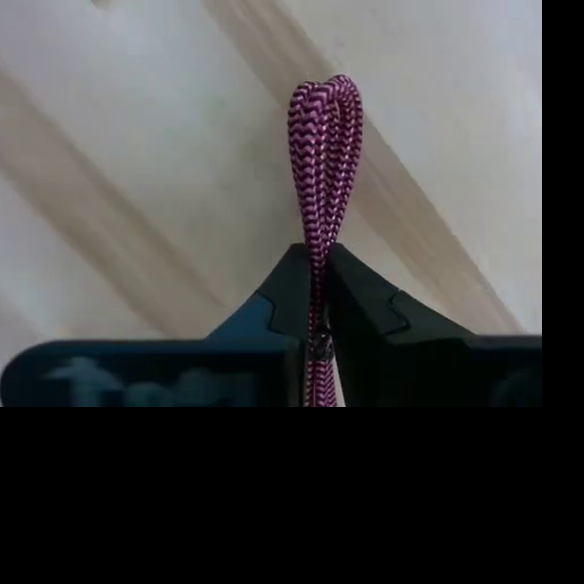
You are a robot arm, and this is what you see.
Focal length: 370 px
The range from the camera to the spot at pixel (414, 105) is 4 in.
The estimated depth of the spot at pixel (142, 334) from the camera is 5 in.
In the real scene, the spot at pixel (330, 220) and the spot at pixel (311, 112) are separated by 1 in, point to point.
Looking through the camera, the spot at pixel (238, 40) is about 4 in away.
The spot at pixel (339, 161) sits 4 in from the camera.
